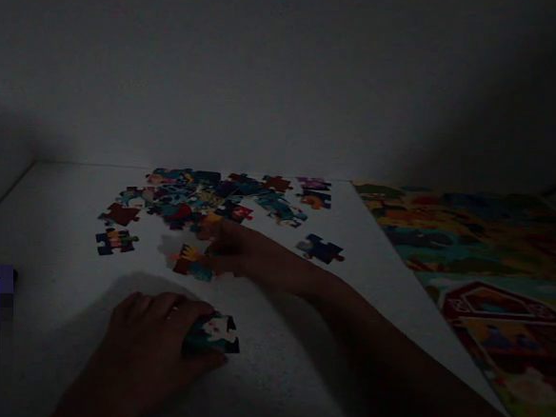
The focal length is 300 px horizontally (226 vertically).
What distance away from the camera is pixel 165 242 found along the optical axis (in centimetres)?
36.8

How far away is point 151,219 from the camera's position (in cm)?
39.2

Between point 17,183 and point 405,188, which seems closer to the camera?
point 17,183

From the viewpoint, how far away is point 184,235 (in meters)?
0.387

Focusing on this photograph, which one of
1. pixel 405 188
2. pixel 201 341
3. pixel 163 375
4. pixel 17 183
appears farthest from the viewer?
pixel 405 188

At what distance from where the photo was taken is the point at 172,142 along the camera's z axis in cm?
51.0

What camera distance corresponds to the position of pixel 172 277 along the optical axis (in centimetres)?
32.4

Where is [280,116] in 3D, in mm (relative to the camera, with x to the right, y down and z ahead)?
(-2, -221, 572)

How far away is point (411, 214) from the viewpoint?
0.566 meters

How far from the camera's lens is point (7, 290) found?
0.253 metres

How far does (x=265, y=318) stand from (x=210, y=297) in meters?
0.064

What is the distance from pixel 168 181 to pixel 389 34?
54.0cm

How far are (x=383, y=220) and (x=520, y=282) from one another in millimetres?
174

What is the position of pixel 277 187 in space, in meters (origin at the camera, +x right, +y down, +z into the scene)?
(-0.005, -0.047, 0.534)

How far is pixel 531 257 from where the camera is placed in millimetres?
559

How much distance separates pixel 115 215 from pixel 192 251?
5.86 inches

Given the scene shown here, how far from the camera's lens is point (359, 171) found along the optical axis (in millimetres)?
619

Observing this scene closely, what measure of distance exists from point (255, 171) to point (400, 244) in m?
0.262

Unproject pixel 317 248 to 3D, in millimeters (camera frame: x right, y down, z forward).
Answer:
(46, 71, 441)

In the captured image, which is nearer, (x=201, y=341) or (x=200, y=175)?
(x=201, y=341)

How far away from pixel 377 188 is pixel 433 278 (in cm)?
22.7

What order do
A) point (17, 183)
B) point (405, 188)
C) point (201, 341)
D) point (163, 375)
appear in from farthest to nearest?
point (405, 188), point (17, 183), point (201, 341), point (163, 375)
